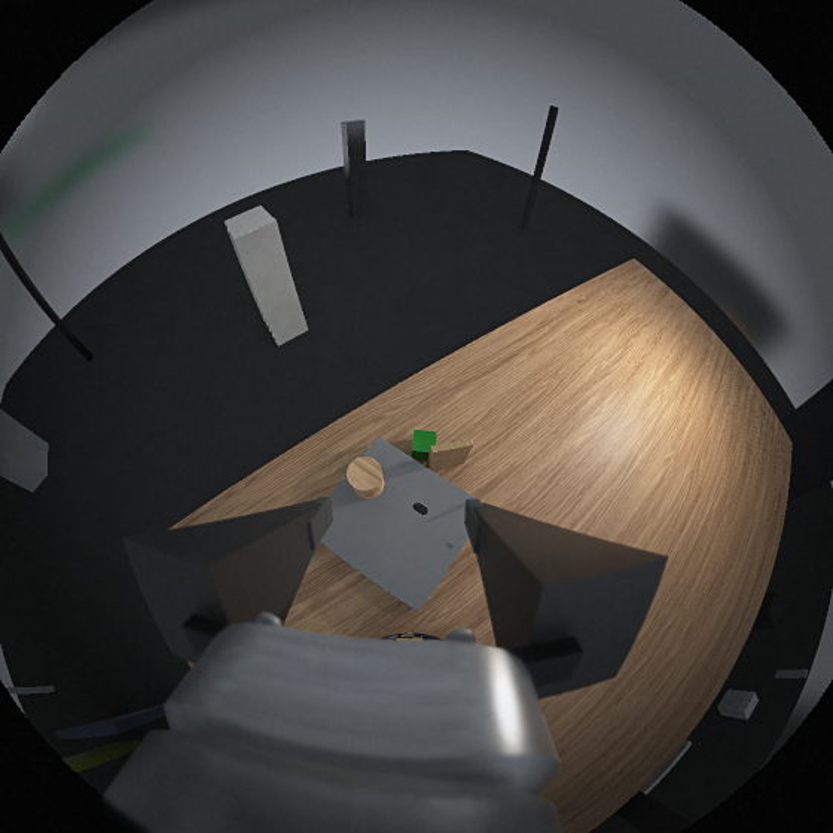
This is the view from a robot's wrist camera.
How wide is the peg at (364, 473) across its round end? 5.1 cm.
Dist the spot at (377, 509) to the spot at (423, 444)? 13.4 cm.
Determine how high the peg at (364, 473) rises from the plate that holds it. 5.6 cm.
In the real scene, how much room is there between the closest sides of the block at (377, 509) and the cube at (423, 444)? 1.1 cm.
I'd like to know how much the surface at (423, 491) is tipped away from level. 0 degrees.
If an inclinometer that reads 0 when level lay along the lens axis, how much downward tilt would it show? 62 degrees.
